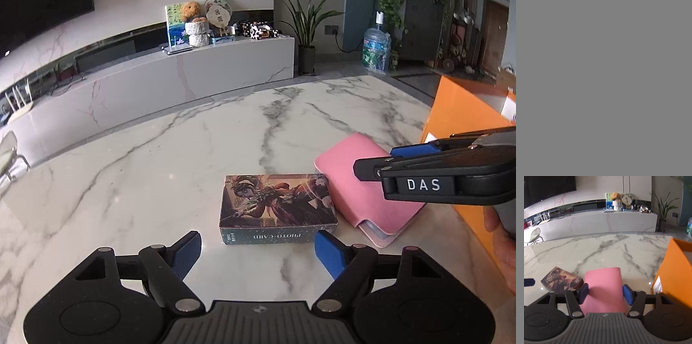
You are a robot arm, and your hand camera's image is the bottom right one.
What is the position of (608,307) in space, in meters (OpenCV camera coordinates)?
(0.000, 0.058, 0.108)

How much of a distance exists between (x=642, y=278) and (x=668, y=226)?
193.9 centimetres

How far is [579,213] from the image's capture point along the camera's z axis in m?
1.35

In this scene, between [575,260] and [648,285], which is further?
[575,260]

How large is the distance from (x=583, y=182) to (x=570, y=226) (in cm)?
73.9

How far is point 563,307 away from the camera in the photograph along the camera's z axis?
0.15 meters

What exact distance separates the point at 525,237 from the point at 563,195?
1.02 metres

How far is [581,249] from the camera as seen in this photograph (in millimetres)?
307

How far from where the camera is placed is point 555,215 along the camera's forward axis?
4.349 ft

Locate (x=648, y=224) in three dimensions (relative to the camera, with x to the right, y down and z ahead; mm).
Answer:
(617, -546, 1322)

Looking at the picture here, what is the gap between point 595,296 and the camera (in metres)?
0.12

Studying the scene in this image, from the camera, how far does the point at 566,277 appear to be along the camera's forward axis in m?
0.18

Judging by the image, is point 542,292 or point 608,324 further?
point 542,292

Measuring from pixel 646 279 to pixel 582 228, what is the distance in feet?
4.29

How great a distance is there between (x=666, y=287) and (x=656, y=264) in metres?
0.14

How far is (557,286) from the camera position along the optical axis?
0.530 feet

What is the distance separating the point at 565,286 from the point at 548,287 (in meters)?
0.04

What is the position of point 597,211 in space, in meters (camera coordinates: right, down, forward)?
(-0.155, -0.754, 1.353)

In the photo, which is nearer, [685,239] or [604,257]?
[604,257]

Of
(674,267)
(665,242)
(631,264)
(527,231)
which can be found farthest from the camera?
(527,231)

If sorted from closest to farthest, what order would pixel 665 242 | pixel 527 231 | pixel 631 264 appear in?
1. pixel 631 264
2. pixel 665 242
3. pixel 527 231

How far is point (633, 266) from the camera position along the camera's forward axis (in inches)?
9.33

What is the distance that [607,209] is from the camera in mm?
1340
